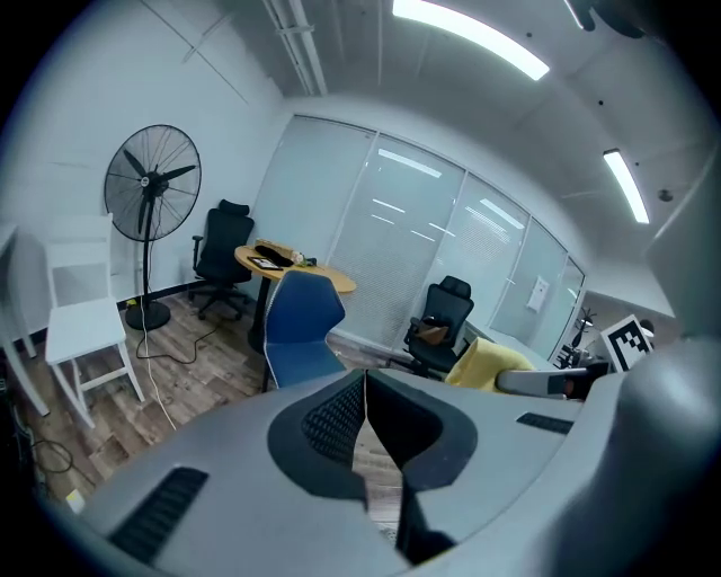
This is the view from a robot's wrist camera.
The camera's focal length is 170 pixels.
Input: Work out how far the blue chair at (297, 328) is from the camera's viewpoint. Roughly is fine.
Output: Its depth is about 84 centimeters.
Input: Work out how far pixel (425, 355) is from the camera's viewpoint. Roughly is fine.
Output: Its depth is about 128 centimeters.
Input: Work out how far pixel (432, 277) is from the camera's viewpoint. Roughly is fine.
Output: Its depth is about 175 centimeters.
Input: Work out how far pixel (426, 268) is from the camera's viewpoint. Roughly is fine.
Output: Its depth is about 174 centimeters.
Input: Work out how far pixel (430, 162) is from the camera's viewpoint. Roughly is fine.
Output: Its depth is about 152 centimeters.
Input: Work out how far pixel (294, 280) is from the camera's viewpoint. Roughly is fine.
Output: Its depth is about 80 centimeters.
